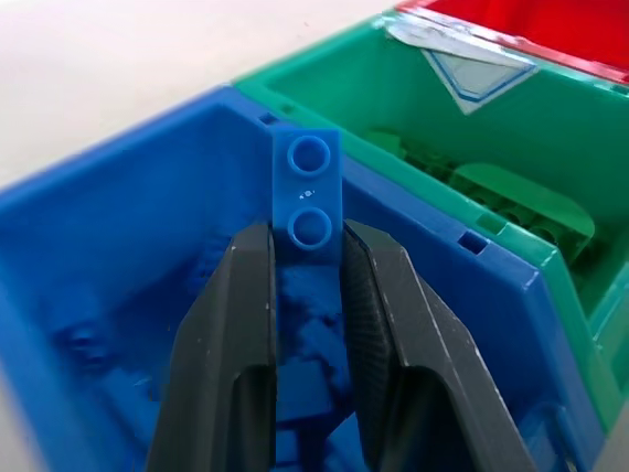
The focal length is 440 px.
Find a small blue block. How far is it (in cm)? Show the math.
Position in the image: (306, 207)
Opposite edges: (307, 129), (307, 263)
Apparent size = 263 - 129 = 134 px
True size ≈ 2.8 cm
Depth = focal length · true size / apparent size = 440 · 2.8 / 134 = 9.2 cm
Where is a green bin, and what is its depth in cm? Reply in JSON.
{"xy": [482, 171], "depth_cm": 21.8}
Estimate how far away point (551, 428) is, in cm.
11.9
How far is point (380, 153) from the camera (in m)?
0.155
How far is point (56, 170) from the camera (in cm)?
15.3
